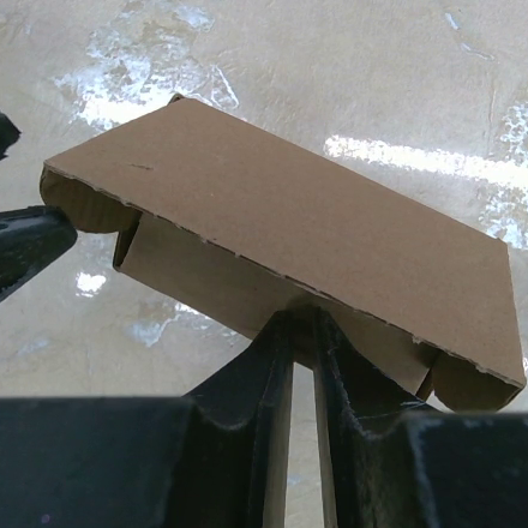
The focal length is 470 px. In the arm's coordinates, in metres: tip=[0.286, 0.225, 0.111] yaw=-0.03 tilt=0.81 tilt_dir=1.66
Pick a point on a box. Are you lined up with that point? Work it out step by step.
Box: pixel (297, 209)
Spot straight below the gripper: (301, 320)
Gap right in the image ≈ 0.003 m
Gap up in the image ≈ 0.033 m
Image right, in the arm's axes = (cos(yaw), sin(yaw)) = (cos(-0.03), sin(-0.03)) = (1.000, -0.030)
Image up, in the arm's axes = (-sin(yaw), cos(yaw)) = (0.030, 1.000)
Move = gap right * image right + gap up * image up = 0.003 * (1.000, -0.030) + 0.033 * (0.030, 1.000) = (0.004, 0.033) m
Target = tip + move = (0.286, 0.225) + (0.004, 0.033) = (0.290, 0.258) m
Distance to move = sqrt(0.004^2 + 0.033^2) = 0.033 m
Lined up (within 0.02 m)? 0.033 >= 0.02, so no
